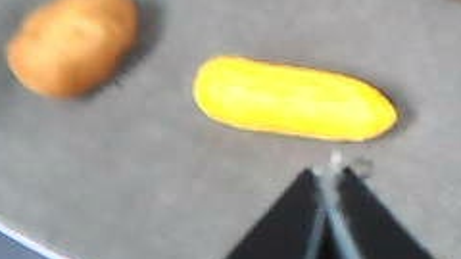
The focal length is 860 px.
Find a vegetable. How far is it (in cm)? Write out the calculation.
Position in the image: (244, 93)
Endpoints: (195, 85), (396, 118)
Apparent size = √((396 − 195)² + (118 − 85)²) = 204 px
True size ≈ 13.2 cm
Distance from the camera = focal length × true size / apparent size = 860 × 13.2 / 204 = 55.6 cm
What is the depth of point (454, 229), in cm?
49.3
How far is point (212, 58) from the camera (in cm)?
56.7
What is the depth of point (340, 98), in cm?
51.6
